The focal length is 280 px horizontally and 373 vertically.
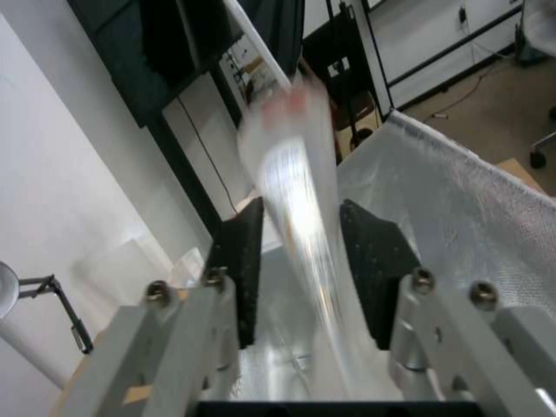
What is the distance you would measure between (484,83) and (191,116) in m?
2.300

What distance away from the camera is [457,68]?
2318mm

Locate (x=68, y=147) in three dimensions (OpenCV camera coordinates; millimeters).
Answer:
(-556, -120, 734)

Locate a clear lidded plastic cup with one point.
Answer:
(296, 191)

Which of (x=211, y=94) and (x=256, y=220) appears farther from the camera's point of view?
(x=211, y=94)

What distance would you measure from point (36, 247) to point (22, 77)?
45.3 centimetres

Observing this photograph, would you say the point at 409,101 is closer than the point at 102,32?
No

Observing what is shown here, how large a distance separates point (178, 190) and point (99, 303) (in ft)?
1.416

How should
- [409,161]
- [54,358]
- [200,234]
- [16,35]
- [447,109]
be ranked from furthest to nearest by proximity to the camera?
1. [447,109]
2. [54,358]
3. [200,234]
4. [16,35]
5. [409,161]

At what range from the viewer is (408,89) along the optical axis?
2450 mm

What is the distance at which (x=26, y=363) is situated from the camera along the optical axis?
117.0cm

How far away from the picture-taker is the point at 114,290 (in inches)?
37.69

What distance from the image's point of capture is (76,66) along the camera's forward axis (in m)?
0.729

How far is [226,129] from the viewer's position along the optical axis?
1234mm

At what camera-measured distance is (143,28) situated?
0.743m

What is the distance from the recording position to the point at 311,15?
2270mm

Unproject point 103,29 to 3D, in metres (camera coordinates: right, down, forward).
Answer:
(-0.409, -0.312, 0.647)

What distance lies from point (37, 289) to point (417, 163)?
985 millimetres
